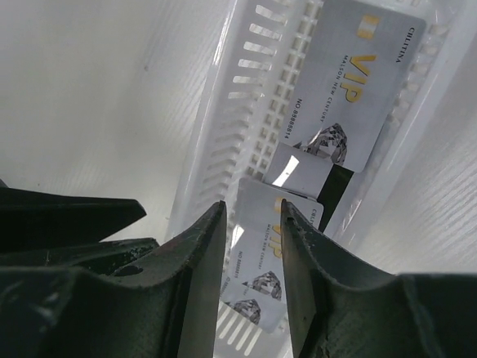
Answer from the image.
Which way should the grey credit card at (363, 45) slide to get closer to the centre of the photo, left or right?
left

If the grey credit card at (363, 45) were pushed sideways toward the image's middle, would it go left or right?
left

